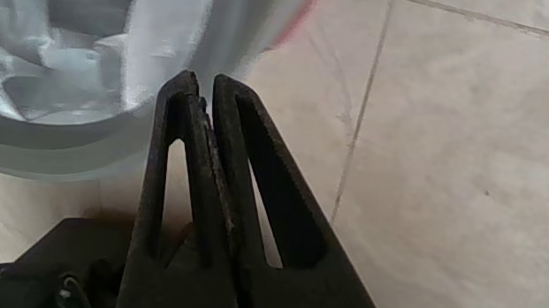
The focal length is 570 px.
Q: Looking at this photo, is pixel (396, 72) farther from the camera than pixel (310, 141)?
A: No.
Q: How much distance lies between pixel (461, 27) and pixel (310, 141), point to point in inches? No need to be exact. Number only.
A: 6
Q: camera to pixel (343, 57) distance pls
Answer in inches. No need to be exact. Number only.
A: 18
